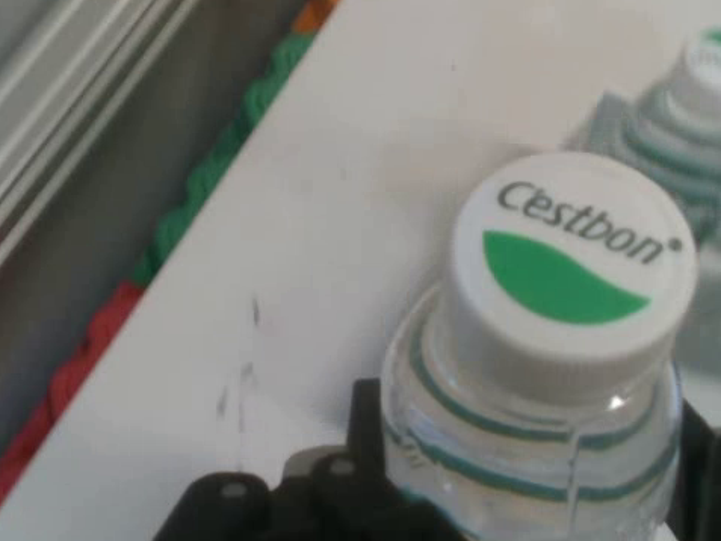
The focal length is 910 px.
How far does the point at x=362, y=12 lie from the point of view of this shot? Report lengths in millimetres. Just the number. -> 596
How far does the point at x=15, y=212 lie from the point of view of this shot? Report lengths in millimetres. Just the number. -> 615
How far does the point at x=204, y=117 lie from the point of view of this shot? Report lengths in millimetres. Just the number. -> 950
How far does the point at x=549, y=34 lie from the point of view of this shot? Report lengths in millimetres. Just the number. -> 581
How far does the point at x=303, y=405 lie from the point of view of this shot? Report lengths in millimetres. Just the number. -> 484
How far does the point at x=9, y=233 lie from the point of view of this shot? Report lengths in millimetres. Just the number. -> 622
